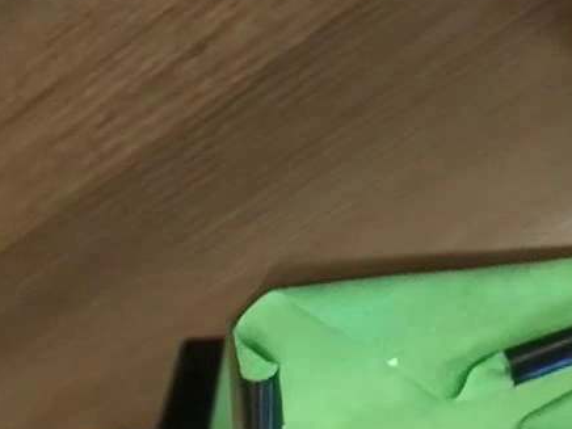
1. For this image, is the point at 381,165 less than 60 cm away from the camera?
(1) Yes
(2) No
(1) Yes
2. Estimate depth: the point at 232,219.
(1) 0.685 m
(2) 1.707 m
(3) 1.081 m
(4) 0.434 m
(4) 0.434 m
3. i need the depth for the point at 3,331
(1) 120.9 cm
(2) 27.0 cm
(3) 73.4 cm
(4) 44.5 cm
(4) 44.5 cm
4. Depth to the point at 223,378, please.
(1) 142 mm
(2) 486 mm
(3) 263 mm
(1) 142 mm
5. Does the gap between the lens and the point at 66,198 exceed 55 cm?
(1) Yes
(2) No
(2) No
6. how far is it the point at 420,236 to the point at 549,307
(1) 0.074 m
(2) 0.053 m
(1) 0.074 m
